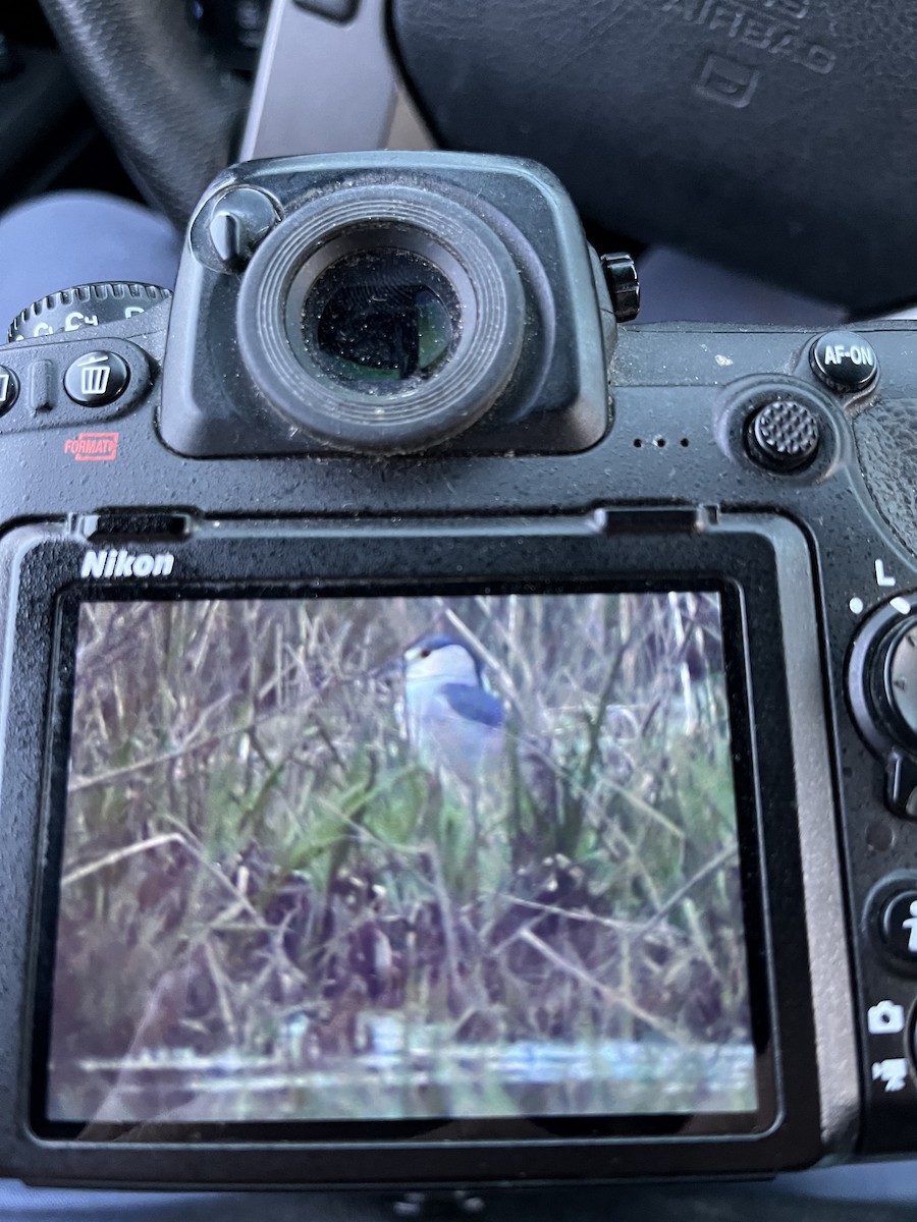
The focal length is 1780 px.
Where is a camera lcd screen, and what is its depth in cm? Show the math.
Position in the image: (399, 864)
Opposite edges: (62, 869), (738, 854)
Span in the image = sqrt((738 - 62)^2 + (869 - 854)^2) = 676 px
Actual span ≈ 6.8 cm
Distance from the camera = focal length * actual span / span in the image = 1780 * 6.8 / 676 = 17.9 cm
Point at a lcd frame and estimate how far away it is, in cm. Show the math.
Position in the image: (436, 1123)
Opposite edges: (39, 1001), (754, 873)
Span in the image = sqrt((754 - 39)^2 + (1001 - 873)^2) = 726 px
Actual span ≈ 7.3 cm
Distance from the camera = focal length * actual span / span in the image = 1780 * 7.3 / 726 = 17.9 cm
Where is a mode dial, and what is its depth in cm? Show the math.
Position in the image: (85, 308)
Opposite edges: (10, 325), (167, 289)
Span in the image = sqrt((167 - 10)^2 + (325 - 289)^2) = 161 px
Actual span ≈ 1.8 cm
Distance from the camera = focal length * actual span / span in the image = 1780 * 1.8 / 161 = 19.9 cm
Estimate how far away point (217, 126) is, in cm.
23.3
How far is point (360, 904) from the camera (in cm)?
17.8
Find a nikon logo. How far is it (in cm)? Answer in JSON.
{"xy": [126, 563], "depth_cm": 18.4}
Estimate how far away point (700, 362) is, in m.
0.19
